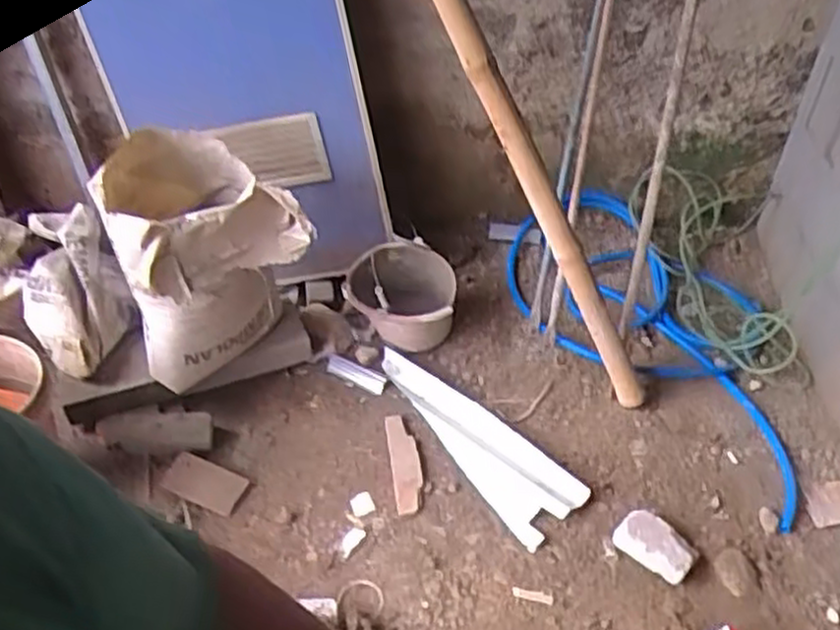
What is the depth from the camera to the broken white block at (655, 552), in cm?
152.7
